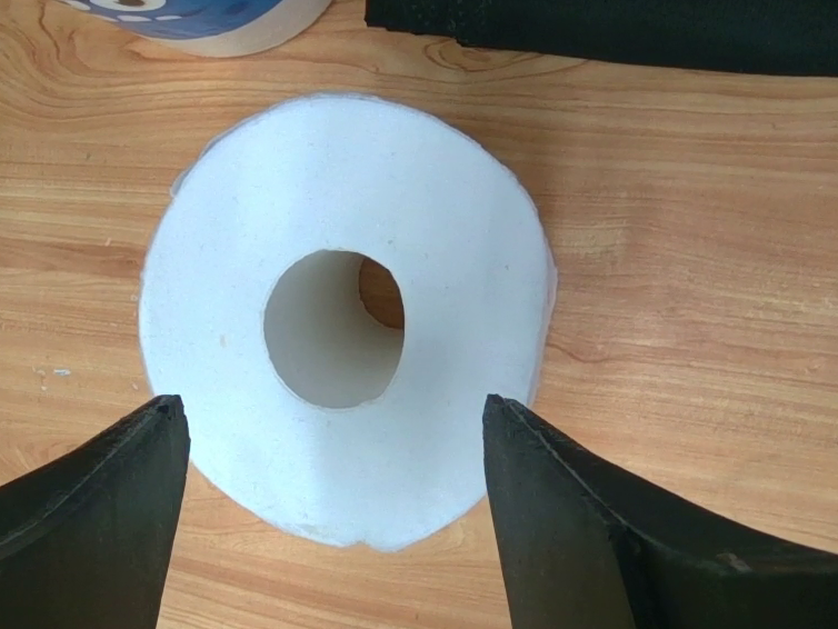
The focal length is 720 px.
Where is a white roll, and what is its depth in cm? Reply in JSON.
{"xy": [336, 399], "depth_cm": 18.4}
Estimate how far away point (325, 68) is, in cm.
28.0
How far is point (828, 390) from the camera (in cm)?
25.4
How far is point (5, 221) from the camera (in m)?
0.33
